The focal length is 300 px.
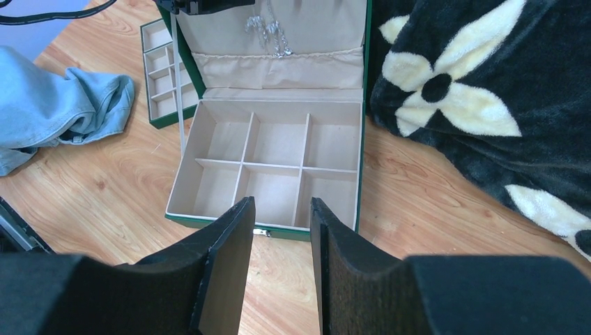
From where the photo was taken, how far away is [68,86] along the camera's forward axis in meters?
0.47

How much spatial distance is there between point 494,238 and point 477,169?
97 mm

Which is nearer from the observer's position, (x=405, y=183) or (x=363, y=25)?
(x=363, y=25)

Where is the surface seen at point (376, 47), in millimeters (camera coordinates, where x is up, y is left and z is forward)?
(128, -91, 325)

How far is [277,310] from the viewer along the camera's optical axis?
36.4cm

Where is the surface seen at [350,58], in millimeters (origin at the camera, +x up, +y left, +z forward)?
(123, -67, 346)

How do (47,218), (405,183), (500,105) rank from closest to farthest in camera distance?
(500,105) < (405,183) < (47,218)

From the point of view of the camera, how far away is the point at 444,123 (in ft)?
0.98

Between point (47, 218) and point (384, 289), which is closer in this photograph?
point (384, 289)

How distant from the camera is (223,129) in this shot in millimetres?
453

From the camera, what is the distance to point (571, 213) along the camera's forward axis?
27.3 cm

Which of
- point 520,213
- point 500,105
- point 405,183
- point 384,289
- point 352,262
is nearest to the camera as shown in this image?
point 384,289

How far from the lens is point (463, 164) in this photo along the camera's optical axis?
0.32 m

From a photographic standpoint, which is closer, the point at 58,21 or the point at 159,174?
the point at 159,174

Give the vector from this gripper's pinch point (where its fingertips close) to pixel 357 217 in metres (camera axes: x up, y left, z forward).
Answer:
(-0.039, -0.079, 0.188)

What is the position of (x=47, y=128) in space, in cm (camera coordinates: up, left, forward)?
(5.6, 36.8, 44.6)

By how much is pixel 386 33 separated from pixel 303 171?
0.607 ft

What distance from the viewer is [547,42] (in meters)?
0.23

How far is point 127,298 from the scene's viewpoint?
4.3 cm

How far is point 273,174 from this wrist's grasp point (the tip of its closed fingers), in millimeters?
268

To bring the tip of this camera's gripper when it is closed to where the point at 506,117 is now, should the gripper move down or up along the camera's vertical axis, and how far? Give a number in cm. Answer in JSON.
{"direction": "up", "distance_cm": 6.0}

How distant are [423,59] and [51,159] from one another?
1.953 feet

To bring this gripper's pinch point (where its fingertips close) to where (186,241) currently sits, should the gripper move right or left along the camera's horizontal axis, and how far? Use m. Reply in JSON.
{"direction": "left", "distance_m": 0.026}

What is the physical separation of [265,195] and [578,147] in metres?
0.32

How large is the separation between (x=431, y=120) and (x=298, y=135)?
180 millimetres

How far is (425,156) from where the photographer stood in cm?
39.4

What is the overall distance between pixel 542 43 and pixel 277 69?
25.5 cm
